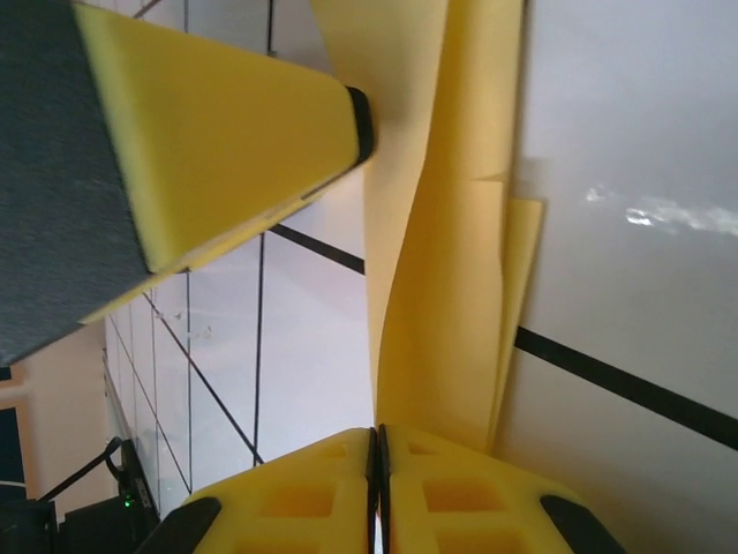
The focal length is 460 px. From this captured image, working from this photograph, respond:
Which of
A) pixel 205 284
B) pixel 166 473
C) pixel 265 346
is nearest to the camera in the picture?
pixel 265 346

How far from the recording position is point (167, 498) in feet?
1.22

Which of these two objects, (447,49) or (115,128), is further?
(447,49)

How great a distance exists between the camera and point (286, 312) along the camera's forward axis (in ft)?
0.52

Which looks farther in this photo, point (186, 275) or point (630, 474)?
point (186, 275)

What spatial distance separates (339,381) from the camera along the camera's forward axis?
134mm

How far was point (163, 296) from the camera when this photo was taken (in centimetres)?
31.2

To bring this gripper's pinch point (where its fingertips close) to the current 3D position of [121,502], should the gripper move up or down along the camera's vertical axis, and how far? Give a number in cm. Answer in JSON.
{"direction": "down", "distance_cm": 17.8}

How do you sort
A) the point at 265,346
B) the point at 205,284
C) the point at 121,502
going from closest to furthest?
the point at 265,346
the point at 205,284
the point at 121,502

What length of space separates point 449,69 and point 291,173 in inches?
1.40

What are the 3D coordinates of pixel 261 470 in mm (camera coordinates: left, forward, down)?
(17, 71, 30)

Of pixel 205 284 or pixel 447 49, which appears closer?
pixel 447 49

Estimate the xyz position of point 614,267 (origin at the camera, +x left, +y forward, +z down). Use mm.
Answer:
(-37, 68, -2)

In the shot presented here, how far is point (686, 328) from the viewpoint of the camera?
6.1cm

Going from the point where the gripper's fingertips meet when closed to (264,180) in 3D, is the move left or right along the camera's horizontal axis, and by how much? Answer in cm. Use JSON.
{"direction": "left", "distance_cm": 1.8}

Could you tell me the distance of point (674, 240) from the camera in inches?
2.40

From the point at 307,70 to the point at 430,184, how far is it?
0.03 m

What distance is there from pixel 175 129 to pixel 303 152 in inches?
0.79

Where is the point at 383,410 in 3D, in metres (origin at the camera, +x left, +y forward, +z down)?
(-0.003, 0.100, 0.028)

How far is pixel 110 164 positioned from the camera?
62 mm

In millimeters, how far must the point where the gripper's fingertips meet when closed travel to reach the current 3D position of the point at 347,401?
39

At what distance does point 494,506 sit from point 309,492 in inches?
1.09

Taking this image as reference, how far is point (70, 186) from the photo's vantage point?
2.50 inches

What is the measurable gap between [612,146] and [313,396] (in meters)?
0.11

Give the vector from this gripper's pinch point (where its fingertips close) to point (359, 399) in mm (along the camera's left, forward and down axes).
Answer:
(5, 34, -2)

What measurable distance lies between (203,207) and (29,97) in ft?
0.09

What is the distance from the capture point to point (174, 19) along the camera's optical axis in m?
0.24
